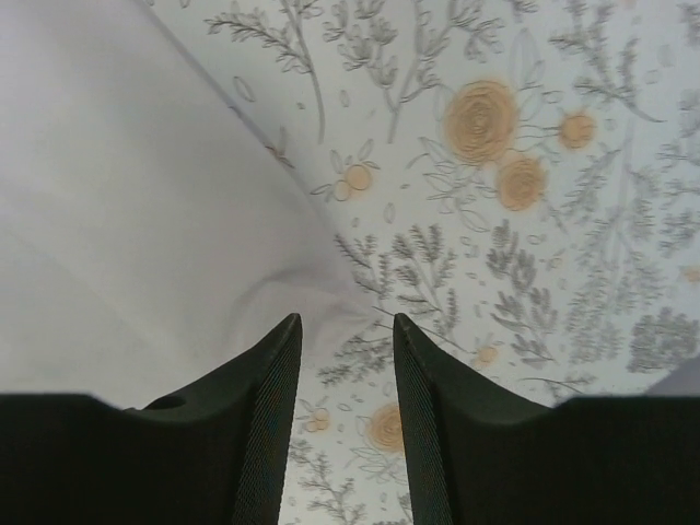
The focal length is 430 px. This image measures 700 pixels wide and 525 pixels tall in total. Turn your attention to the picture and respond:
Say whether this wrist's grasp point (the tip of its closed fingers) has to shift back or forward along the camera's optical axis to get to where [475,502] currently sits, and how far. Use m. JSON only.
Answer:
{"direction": "back", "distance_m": 0.090}

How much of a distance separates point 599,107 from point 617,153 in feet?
0.097

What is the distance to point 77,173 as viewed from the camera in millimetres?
173

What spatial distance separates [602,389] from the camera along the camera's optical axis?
0.301 meters

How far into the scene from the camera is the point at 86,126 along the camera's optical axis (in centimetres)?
16.8

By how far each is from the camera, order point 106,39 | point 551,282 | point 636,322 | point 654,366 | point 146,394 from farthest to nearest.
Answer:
point 654,366 > point 636,322 > point 551,282 > point 146,394 > point 106,39

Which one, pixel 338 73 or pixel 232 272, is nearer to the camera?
pixel 338 73

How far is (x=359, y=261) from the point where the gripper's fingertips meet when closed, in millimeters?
73

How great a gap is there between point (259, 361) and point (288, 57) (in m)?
0.133

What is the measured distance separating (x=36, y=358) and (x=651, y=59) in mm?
333

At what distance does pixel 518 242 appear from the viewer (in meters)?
0.238

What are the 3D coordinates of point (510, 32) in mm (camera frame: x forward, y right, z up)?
(194, 73, 107)

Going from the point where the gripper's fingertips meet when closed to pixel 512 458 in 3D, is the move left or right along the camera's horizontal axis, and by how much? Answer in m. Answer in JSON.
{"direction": "right", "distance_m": 0.019}

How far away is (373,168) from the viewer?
20.2 centimetres

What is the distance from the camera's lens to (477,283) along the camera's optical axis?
241 millimetres

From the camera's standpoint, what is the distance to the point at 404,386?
4.66 inches

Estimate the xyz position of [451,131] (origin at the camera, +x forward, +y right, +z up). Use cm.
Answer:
(20.5, 4.8, 6.5)

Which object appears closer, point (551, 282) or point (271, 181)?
point (271, 181)

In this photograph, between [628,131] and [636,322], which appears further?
[636,322]

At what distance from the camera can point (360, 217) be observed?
21.0cm

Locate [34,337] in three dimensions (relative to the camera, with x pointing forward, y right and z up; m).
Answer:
(0.193, -0.143, -0.032)

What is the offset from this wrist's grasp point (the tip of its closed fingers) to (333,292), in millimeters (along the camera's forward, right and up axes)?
(72, -8, 6)

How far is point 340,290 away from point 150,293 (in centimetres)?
9.1

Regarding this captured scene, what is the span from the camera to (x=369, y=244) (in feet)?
0.708

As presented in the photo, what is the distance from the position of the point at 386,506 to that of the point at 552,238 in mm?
207

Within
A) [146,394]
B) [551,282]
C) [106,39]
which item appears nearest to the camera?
[106,39]

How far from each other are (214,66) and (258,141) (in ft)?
0.109
